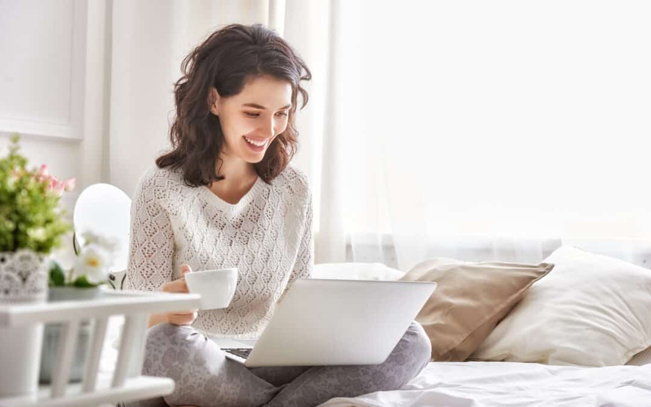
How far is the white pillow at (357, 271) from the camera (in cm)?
427.9
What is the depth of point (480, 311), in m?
3.81
